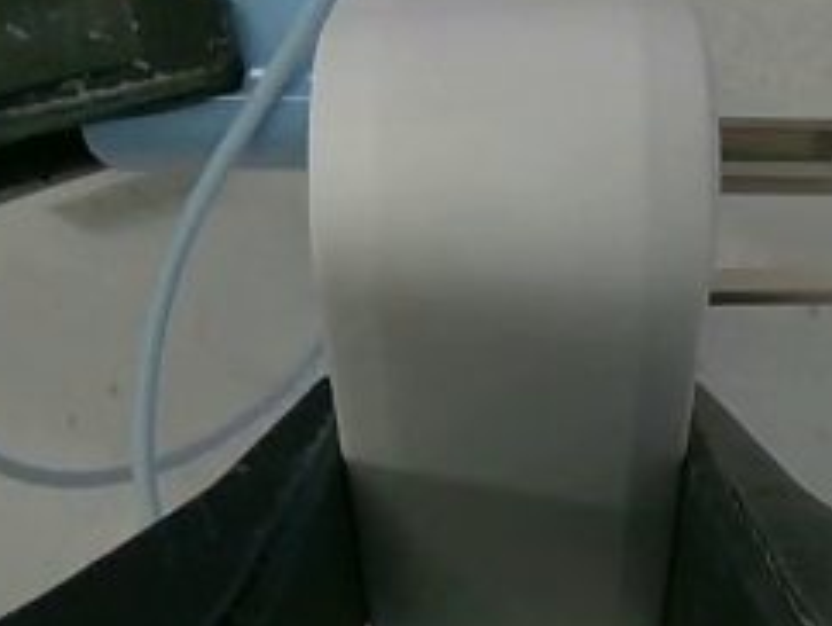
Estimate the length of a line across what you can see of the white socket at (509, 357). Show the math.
Actual size ~ 2.9 cm
Endpoints: (328, 357), (696, 357)
Apparent size = 696 - 328 = 368 px
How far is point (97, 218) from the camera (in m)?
0.37
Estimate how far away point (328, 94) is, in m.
0.10
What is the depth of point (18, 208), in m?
0.38
